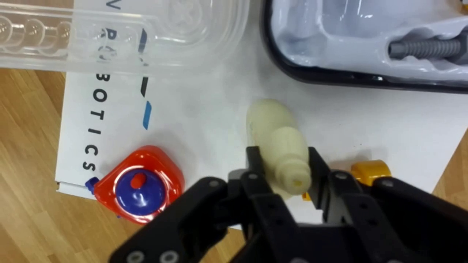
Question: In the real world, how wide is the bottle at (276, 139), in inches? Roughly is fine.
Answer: It's about 1 in across.

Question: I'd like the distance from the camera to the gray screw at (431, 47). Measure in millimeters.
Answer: The camera is 155 mm from the gray screw at (431, 47).

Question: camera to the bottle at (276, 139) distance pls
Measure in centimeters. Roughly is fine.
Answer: Estimated at 15 cm.

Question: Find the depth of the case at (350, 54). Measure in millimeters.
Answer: I'd estimate 153 mm.

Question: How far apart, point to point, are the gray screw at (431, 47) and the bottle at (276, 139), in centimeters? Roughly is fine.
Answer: Somewhere around 10 cm.

